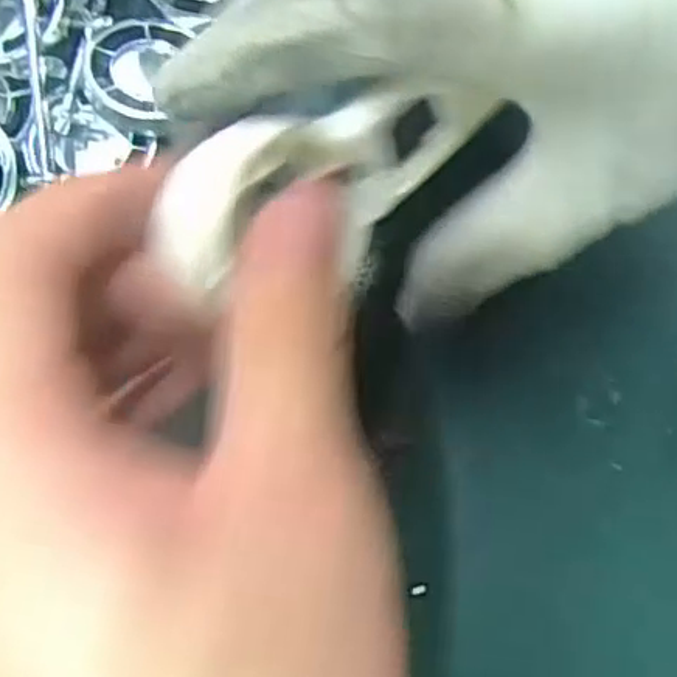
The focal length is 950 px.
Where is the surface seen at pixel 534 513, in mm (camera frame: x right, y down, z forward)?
(57, 49, 275)

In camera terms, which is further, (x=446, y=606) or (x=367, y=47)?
(x=446, y=606)

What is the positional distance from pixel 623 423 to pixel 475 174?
0.100 metres

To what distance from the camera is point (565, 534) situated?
0.897 ft

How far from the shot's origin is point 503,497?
274 millimetres

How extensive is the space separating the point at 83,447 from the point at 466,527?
6.13 inches

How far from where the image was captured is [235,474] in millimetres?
148

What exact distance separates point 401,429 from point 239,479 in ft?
0.438

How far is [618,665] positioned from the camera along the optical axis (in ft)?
0.879

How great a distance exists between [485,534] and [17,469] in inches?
6.53

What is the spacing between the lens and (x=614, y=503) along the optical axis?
0.272 meters

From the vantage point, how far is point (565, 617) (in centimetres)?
27.1

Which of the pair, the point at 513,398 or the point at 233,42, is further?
the point at 513,398

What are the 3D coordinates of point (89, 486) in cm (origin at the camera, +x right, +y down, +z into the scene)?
(-3.4, 2.0, 14.0)

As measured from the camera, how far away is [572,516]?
0.274m

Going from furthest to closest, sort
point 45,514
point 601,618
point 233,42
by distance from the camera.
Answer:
point 601,618 > point 233,42 > point 45,514

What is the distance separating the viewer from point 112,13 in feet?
0.940

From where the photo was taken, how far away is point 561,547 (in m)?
0.273

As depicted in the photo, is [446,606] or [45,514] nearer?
[45,514]

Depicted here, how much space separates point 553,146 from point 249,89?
0.223ft

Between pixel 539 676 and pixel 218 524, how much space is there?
16.1 cm

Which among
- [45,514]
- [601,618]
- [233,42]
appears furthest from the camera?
[601,618]

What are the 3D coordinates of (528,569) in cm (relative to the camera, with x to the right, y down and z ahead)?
(5.4, 6.4, 27.3)
